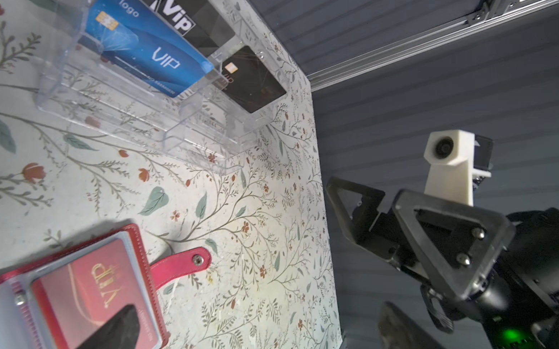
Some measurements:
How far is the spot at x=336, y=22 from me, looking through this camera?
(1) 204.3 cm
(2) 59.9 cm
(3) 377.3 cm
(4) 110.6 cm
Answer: 2
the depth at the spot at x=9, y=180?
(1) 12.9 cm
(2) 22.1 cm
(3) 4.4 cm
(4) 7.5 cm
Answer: 1
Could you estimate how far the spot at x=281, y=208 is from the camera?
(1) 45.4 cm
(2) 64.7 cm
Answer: 1
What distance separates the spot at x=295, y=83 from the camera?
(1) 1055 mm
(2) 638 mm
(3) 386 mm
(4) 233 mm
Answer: 2
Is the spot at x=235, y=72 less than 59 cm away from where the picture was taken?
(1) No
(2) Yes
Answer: 2
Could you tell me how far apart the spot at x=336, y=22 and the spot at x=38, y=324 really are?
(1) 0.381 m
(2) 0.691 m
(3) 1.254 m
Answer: 2
